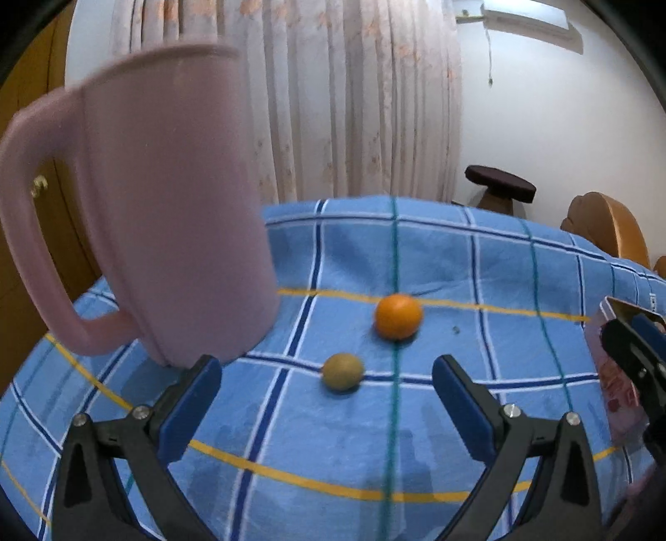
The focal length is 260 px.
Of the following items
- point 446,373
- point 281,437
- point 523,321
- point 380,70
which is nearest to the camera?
point 446,373

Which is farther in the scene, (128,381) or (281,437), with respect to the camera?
(128,381)

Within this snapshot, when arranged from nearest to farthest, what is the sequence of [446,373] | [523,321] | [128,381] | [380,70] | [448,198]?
[446,373] → [128,381] → [523,321] → [380,70] → [448,198]

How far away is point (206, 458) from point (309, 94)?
1.086 m

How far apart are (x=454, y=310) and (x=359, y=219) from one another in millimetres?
123

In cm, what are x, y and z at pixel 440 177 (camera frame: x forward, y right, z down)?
(185.0, 96.2, -90.2)

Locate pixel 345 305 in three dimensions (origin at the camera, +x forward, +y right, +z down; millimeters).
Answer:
(218, 17, 18)

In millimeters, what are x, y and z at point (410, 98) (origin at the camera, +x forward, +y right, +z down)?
(1164, 510, -1119)

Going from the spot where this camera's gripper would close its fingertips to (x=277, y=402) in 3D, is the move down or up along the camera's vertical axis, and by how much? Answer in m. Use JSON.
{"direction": "down", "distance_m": 0.040}

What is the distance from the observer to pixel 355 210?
247mm

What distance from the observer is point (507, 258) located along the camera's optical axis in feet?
0.675

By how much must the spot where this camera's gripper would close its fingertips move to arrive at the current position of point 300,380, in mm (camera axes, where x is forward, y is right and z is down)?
(31, -16, 29)

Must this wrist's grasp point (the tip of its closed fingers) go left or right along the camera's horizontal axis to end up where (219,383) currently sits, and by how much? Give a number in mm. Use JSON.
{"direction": "left", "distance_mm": 48}

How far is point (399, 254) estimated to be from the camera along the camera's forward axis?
22.6 cm

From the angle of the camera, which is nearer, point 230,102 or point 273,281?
point 230,102

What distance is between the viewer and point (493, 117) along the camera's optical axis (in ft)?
4.992

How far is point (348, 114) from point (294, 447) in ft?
3.944

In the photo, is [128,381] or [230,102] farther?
[128,381]

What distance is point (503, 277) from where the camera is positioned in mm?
206

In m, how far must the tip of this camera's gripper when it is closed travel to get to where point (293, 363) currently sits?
0.052

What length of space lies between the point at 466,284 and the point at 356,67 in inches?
45.03

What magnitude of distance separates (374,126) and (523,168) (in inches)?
65.89

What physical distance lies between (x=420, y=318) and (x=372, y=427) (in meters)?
0.089

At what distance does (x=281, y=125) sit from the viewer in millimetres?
783

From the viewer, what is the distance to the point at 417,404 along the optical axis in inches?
5.62

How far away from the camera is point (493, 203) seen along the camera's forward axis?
156.1cm

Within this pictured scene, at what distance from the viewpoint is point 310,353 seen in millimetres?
180
